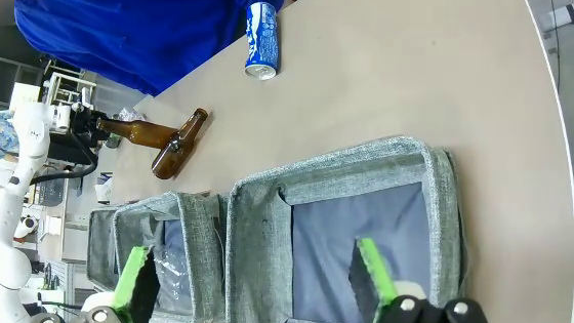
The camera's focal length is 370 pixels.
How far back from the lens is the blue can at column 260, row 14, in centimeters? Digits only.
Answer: 59
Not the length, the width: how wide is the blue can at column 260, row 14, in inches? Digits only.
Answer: 2
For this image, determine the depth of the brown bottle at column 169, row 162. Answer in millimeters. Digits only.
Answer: 788
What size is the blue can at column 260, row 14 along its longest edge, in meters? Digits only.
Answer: 0.13
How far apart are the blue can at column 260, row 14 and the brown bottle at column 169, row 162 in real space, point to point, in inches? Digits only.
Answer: 15
